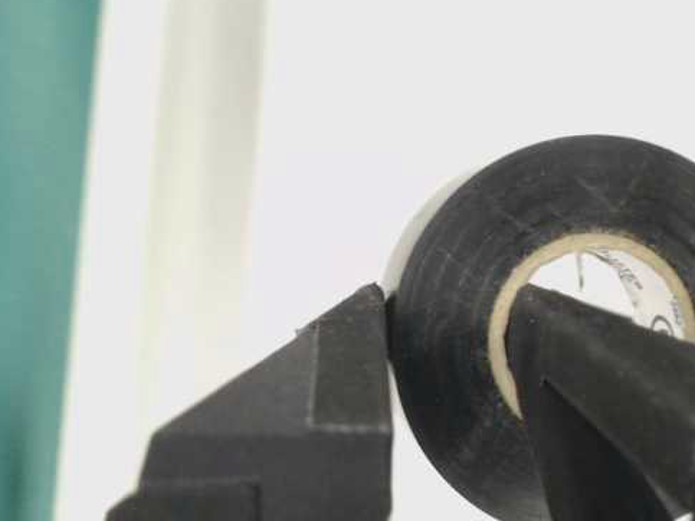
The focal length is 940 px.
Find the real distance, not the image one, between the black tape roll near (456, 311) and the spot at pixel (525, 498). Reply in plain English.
approx 3.3 centimetres
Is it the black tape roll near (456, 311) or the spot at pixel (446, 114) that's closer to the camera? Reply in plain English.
The black tape roll near (456, 311) is closer to the camera.
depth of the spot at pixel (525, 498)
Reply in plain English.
15.7 centimetres from the camera.
